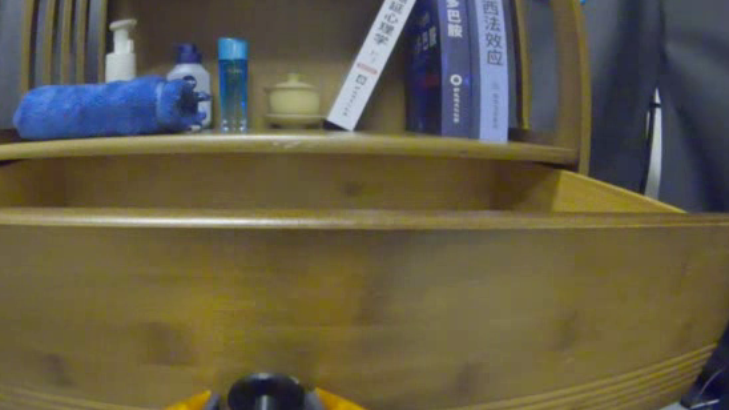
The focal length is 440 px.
[request] Is the camera more than 60 cm away from the countertop at column 335, row 149?
[reply] nope
[request] How far away does the dark round knob at column 266, row 393 sit from the point where this was shot? Roughly is fine.
[reply] Seen from the camera, the dark round knob at column 266, row 393 lies at a depth of 13 cm.
[request] Which is farther from the spot the photo was taken from, the wooden drawer at column 276, row 300 or the small lidded pot at column 293, row 100?
[reply] Of the wooden drawer at column 276, row 300 and the small lidded pot at column 293, row 100, the one with the larger depth is the small lidded pot.
[request] Compute the depth of the white pump bottle at column 120, row 52 in camera coordinates. Roughly is fine.
[reply] In this image, the depth of the white pump bottle at column 120, row 52 is roughly 48 cm.
[request] Is it the rolled blue towel at column 103, row 108 or the blue bottle at column 230, row 85 that's closer to the camera?
[reply] Comparing the rolled blue towel at column 103, row 108 and the blue bottle at column 230, row 85, the smaller distance from the camera belongs to the rolled blue towel.
[request] Does the surface at column 121, row 265 sit beyond the 20 cm mark from the camera?
[reply] nope
